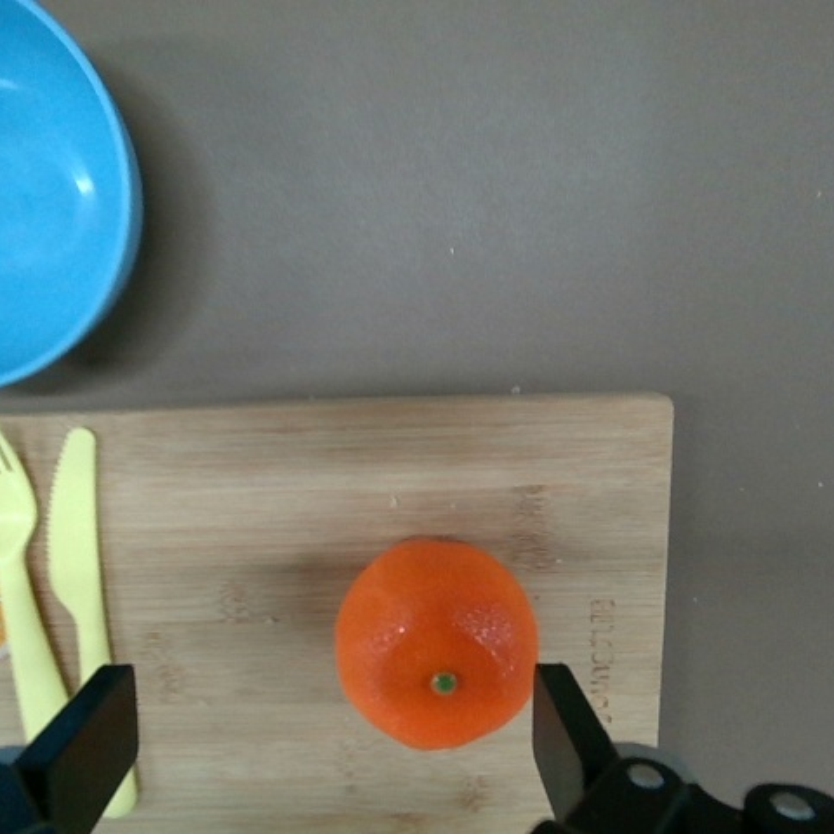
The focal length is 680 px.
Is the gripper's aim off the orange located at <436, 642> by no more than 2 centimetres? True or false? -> False
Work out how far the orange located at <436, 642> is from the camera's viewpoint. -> The distance between the camera and the orange located at <436, 642> comes out to 22.1 centimetres.
